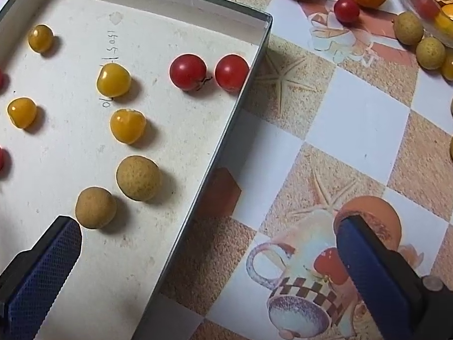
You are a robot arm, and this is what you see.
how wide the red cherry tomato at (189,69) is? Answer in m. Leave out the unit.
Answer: 0.023
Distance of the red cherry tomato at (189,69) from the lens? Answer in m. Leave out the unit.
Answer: 0.185
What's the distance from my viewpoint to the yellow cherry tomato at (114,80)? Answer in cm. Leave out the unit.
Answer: 18.6
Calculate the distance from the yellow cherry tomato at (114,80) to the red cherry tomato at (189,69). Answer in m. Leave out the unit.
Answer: 0.048
